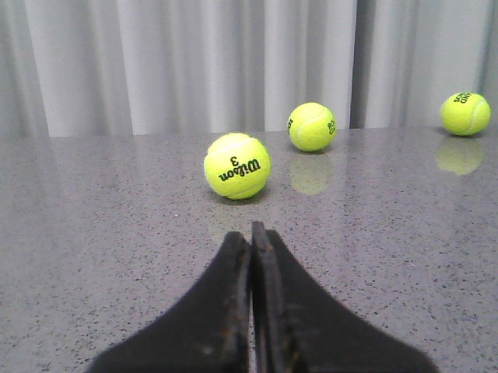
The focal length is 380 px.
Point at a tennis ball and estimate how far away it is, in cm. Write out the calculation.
Position in the image: (237, 163)
Edge pixels: (207, 152), (266, 179)
Size in pixels = sqrt((266 - 207)**2 + (179 - 152)**2) = 65 px
True size ~ 6.5 cm
Depth = focal length * true size / size in pixels = 380 * 6.5 / 65 = 38.0 cm
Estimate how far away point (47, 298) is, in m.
0.26
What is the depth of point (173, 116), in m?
0.68
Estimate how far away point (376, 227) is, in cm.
33.4
